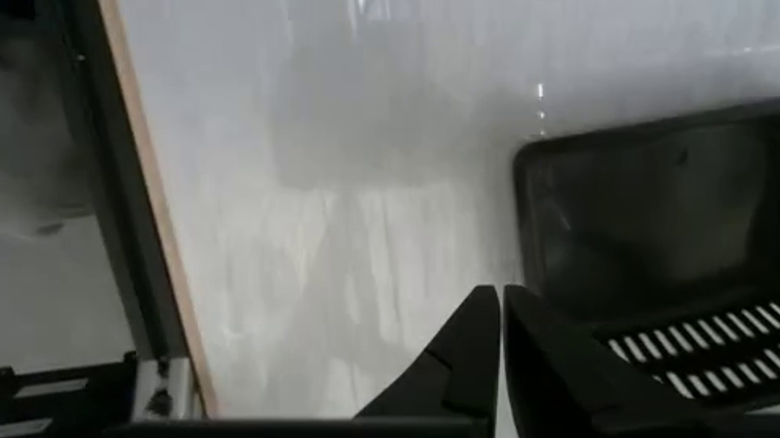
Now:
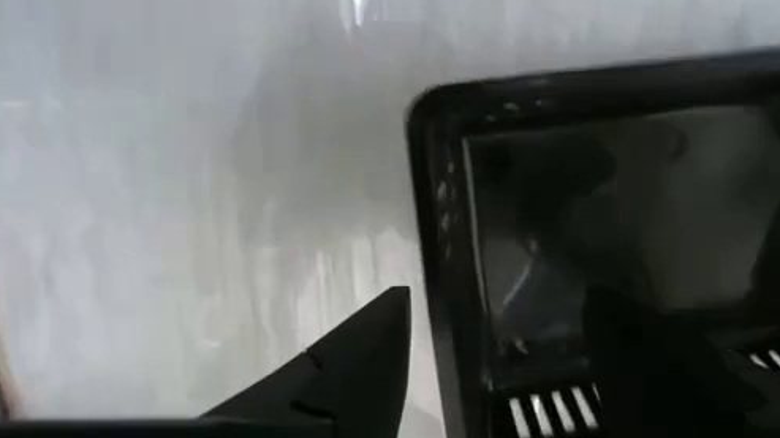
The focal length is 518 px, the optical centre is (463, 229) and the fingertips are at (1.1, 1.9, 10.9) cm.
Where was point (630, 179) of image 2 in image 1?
[647, 184]
